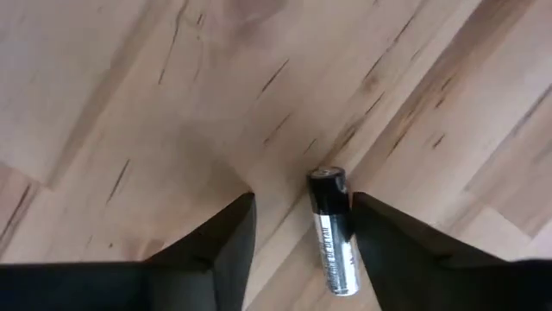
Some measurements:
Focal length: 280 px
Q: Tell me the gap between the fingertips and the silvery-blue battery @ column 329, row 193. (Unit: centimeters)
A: 1.3 cm
